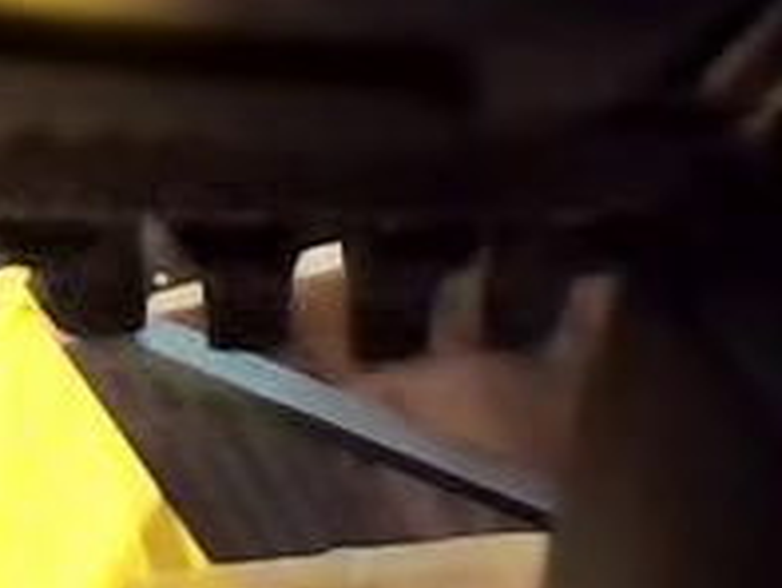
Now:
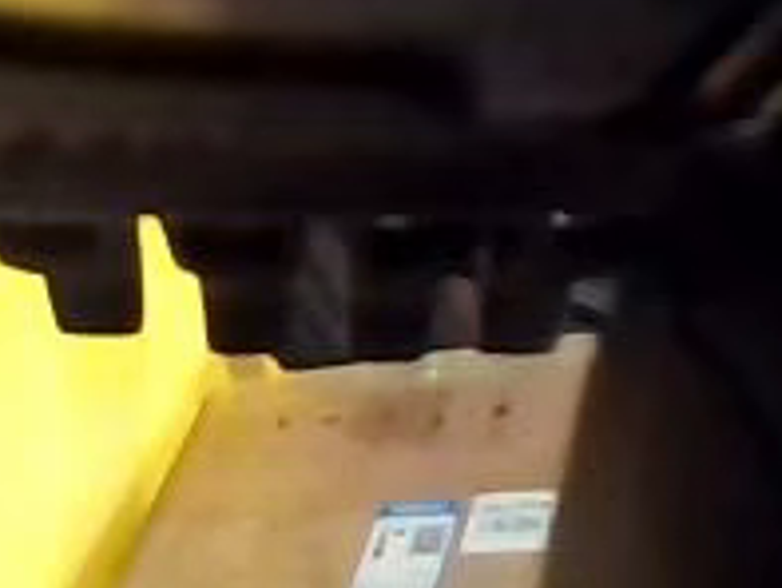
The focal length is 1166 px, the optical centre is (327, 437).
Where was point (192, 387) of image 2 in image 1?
[108, 580]
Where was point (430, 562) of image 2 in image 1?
out of view
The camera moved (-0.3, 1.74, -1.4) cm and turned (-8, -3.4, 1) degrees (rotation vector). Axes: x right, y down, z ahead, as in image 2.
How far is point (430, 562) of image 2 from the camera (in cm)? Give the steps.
In image 1: out of view, so can't triangulate
Depth ~ 46.7 cm
